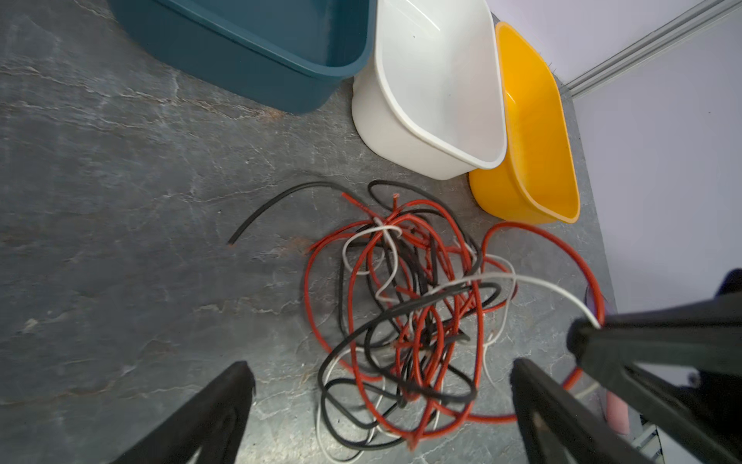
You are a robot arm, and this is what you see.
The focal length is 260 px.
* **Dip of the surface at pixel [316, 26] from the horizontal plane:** 4 degrees
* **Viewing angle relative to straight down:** 35 degrees
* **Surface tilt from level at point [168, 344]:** 0 degrees
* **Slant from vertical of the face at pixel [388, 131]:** 10 degrees
